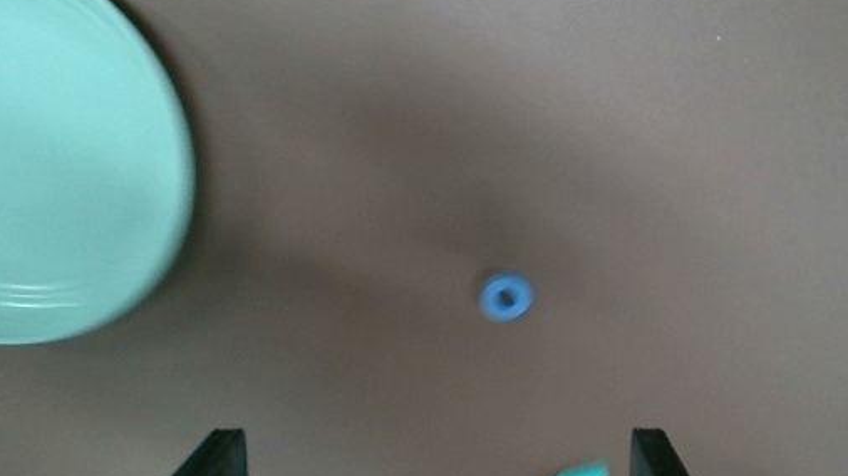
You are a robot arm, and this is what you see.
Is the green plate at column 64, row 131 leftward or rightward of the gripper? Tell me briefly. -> Should be left.
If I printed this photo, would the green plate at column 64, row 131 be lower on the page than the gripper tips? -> No.
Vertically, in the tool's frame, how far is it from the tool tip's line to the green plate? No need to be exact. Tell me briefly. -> Should be 0.08 metres up.
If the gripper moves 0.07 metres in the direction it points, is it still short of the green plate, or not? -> Yes.
